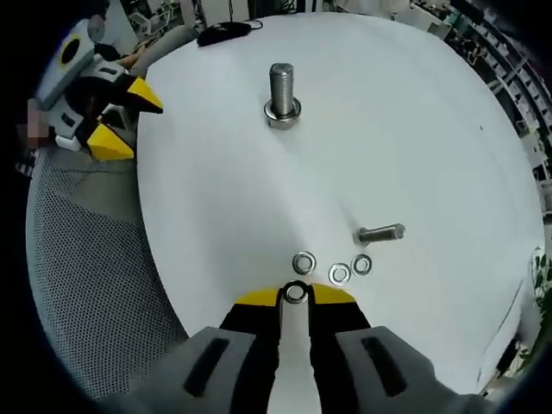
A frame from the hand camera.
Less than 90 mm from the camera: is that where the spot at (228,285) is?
Nope

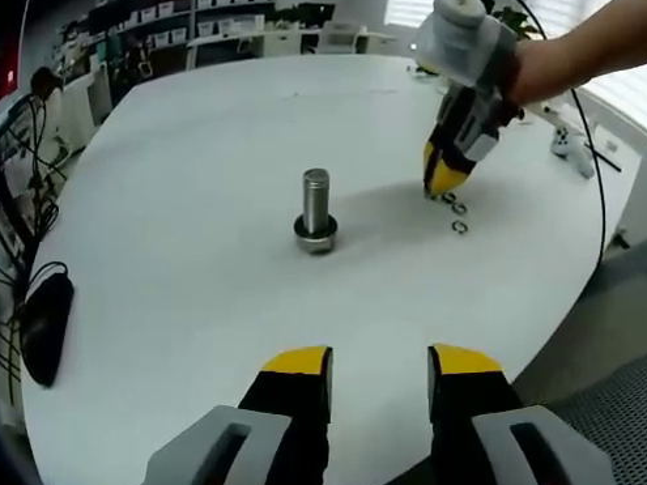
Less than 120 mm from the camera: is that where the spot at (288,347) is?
Nope

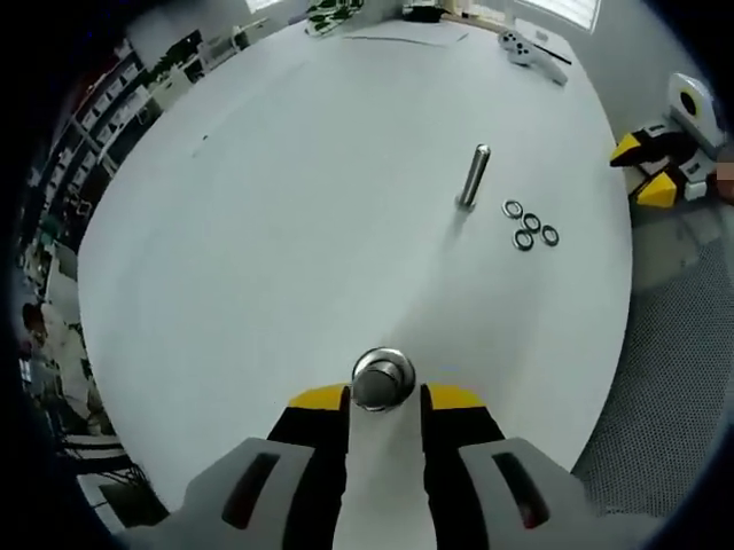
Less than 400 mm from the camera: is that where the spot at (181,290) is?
Yep

